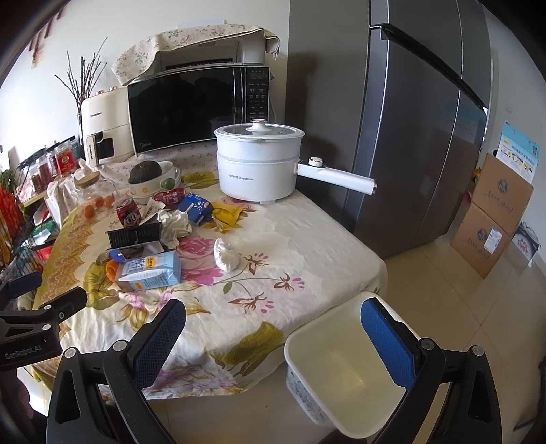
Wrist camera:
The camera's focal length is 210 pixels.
**What horizontal direction, left or right, takes the red can @ (128, 213) to the fridge @ (420, 137) in this picture?**
right

**The direction from the fridge @ (420, 137) to the yellow wrapper @ (227, 213) in the image: down or up?**
down

**Is the red can @ (128, 213) to the right of the crumpled white tissue @ (225, 257) or to the left of it, in the image?**
left

**To head to the black plastic tray @ (133, 236), should the fridge @ (420, 137) move down or up in the image?**
down

**Determine whether the light blue milk carton @ (150, 270) must move left or right to become horizontally centred in the image.**
right

**To reach the red can @ (128, 213), which way would the yellow wrapper @ (227, 213) need to slide across the image, right or left?**
left

**Relative position in the image: is the fridge @ (420, 137) right or left of the black plastic tray @ (133, 236)?**
right

